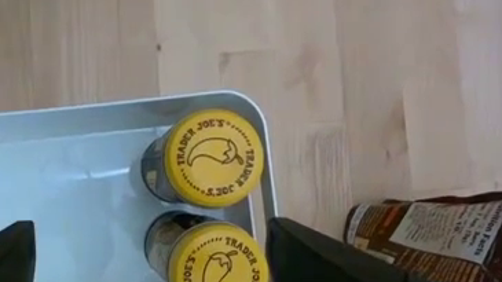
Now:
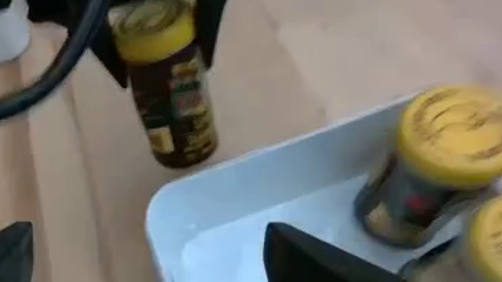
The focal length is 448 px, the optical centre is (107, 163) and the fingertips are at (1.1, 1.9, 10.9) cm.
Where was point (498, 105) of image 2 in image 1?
[246, 150]
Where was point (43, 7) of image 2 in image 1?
out of view
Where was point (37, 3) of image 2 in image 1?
out of view
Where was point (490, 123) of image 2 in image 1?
[233, 163]
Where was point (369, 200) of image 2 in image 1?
[149, 161]
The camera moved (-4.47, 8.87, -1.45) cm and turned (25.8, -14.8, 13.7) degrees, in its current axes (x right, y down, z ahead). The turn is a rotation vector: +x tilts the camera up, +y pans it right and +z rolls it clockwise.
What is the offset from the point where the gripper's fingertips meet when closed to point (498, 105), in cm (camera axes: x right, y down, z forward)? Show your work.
Same point in image 1: (246, 150)
Lens distortion: small
With the camera's turn undone = (246, 150) rotated by (-25.8, 14.8, -13.7) degrees = (425, 317)
Disparity in y = 317 - 105 = 212 px
Pixels from centre = 317 - 163 = 154 px
Depth = (focal length * move down - pixels from centre * move ahead) / disparity = (448 * 8.87 - 154 * (-1.45)) / 212 = (3973.76 - (-223.3)) / 212 = 4197.06 / 212 = 19.8 cm
Right of the camera ≈ 17.5 cm
Down from the camera ≈ -2.6 cm
Offset = (right, down, depth) - fingertips = (17.5, -2.6, 19.8) - (1.1, 1.9, 10.9) = (16.4, -4.5, 8.9) cm
Between the fingers? no
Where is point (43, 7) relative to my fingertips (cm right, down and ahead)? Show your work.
Same point in image 1: out of view, so can't triangulate
Estimated depth ≈ 22.1 cm
Right of the camera = (x - centre x) * depth / focal length = (43 - 107) * 22.1 / 448 = -3.2 cm
Down from the camera = (y - centre y) * depth / focal length = (7 - 163) * 22.1 / 448 = -7.7 cm
Offset = (right, down, depth) - fingertips = (-3.2, -7.7, 22.1) - (1.1, 1.9, 10.9) = (-4.3, -9.6, 11.2) cm
Between the fingers? no
